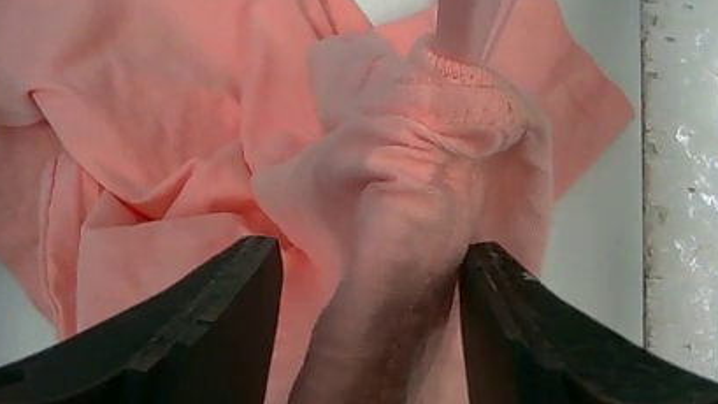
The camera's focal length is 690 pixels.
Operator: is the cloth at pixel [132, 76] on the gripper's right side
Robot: Nope
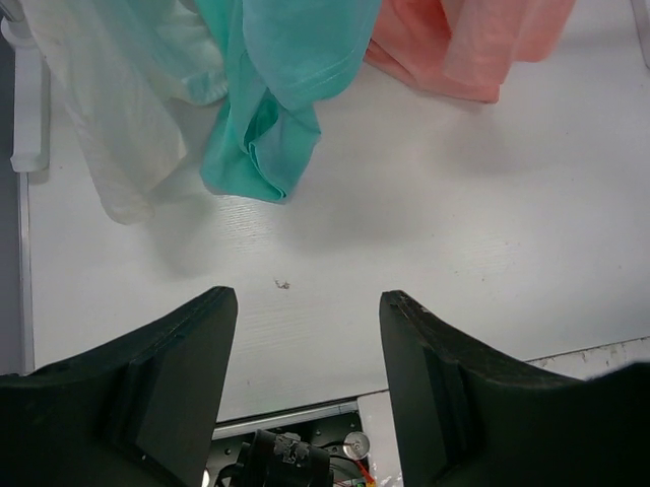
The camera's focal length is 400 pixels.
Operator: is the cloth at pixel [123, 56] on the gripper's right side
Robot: Nope
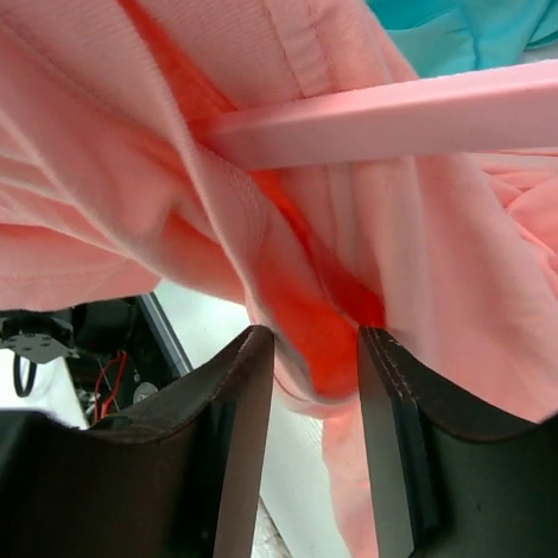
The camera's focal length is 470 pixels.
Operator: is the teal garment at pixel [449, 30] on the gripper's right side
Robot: Yep
